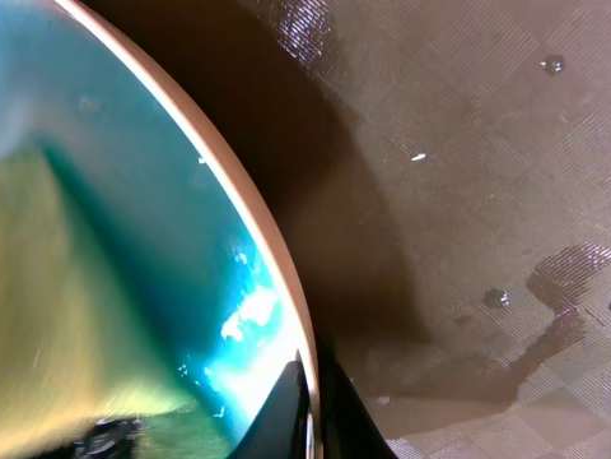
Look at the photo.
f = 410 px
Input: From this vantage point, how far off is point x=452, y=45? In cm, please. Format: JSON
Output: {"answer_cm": 6.4}
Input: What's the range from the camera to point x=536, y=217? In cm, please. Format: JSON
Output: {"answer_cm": 7.0}
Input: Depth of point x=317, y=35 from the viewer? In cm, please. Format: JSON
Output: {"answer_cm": 7.0}
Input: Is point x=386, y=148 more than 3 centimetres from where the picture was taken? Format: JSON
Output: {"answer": true}
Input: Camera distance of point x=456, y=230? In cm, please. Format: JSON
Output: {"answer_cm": 7.5}
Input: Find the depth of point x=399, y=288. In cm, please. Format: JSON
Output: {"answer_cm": 8.4}
